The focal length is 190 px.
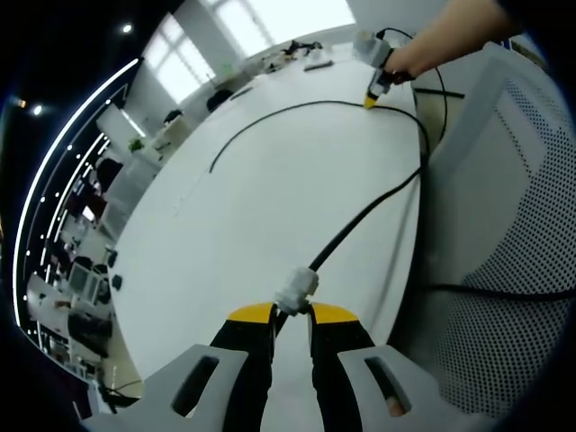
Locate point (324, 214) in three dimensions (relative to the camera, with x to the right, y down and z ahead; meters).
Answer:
(0.049, -0.004, 0.281)

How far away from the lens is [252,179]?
1.338 feet

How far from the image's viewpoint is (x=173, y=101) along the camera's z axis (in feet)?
9.706

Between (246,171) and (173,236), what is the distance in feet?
0.858

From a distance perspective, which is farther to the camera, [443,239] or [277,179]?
[277,179]

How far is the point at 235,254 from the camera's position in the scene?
311 mm

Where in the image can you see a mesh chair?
[504,225]

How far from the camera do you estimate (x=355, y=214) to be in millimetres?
258

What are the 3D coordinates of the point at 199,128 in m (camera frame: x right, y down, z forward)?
(-0.567, -0.551, 0.986)

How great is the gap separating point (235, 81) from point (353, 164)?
8.515 feet

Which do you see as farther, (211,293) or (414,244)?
(211,293)

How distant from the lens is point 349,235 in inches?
9.69

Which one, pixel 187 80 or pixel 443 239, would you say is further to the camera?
pixel 187 80

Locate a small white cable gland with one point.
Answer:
[297, 286]

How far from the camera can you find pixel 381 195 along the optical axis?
256 mm

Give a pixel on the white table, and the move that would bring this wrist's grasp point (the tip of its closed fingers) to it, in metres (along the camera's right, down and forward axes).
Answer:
[251, 198], offset (-0.083, -0.097, 0.257)

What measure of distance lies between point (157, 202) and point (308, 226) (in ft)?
2.222

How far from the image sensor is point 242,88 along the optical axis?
1173 millimetres

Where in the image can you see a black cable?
[350, 225]

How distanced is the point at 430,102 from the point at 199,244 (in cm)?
225.2

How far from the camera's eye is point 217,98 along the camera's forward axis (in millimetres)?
1237
